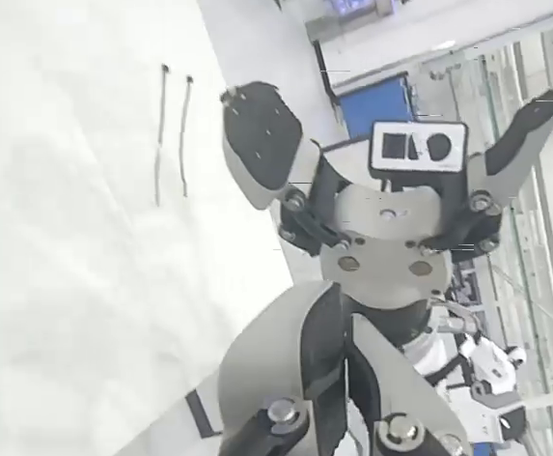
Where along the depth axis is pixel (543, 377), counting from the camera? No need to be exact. Roughly 446 centimeters.
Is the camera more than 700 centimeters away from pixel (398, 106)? No.
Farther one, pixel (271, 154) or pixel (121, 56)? Pixel (121, 56), I'd say.
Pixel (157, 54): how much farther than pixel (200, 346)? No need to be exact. Around 10 centimeters, I think.
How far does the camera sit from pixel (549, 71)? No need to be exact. Estimated at 445 centimeters.
